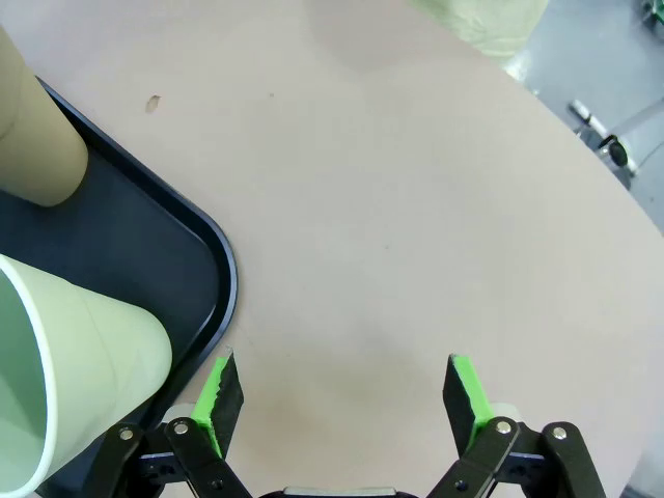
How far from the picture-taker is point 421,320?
0.259 m

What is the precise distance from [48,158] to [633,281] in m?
0.509

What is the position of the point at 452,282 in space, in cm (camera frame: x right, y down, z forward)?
(8.8, 1.6, 26.6)

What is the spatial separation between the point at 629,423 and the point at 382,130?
37.6cm

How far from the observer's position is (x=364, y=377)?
9.73 inches

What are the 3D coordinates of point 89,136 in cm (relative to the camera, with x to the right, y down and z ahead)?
(-19.1, -9.7, 23.9)

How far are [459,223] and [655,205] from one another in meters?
1.967

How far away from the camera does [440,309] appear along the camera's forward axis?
262 millimetres

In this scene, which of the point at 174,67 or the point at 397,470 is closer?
the point at 397,470

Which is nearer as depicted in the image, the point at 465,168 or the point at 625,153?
the point at 465,168

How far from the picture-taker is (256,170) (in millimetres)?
260

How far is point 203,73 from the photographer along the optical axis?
268 millimetres

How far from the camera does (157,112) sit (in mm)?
258

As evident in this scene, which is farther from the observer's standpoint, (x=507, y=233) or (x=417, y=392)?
(x=507, y=233)

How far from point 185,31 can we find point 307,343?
284 millimetres

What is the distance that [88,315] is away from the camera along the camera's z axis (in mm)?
123

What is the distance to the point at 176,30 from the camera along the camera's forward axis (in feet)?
0.891

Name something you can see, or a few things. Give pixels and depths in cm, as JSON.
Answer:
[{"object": "mint cup", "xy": [63, 363], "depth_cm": 8.9}]
